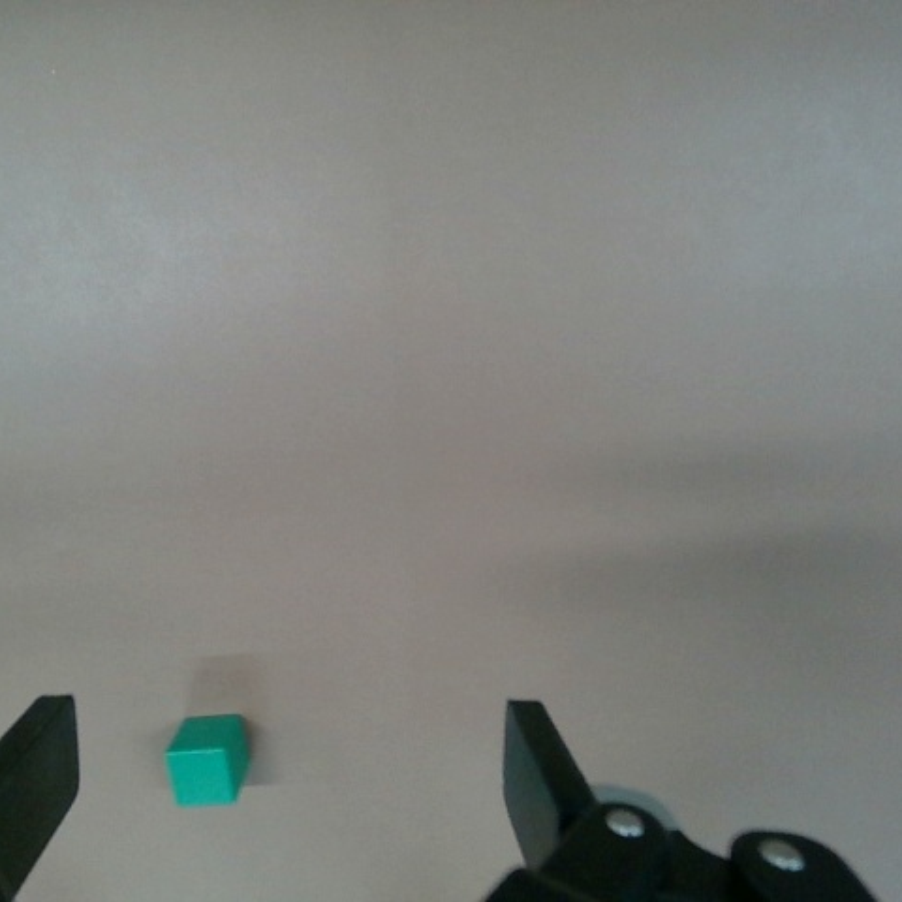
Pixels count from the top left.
Determine the physical width of the blue block near <205, 752>. -> 0.07 meters
For this image, determine the depth of the blue block near <205, 752>. -> 0.55 meters
